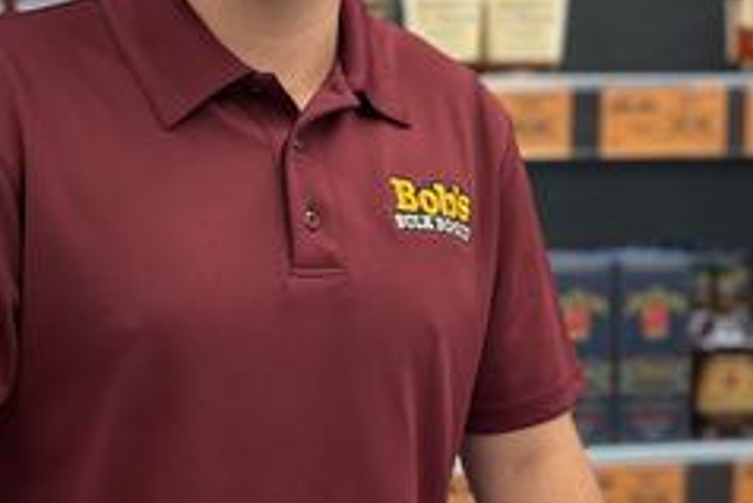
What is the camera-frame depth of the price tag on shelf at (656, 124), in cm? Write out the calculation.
Edge pixels: (597, 119), (728, 119)
True span across the line of sight: about 18.3 cm
Span in pixels = 728 - 597 = 131 px
Focal length: about 1640 px
Distance = focal length * true span / span in pixels = 1640 * 18.3 / 131 = 229.1 cm
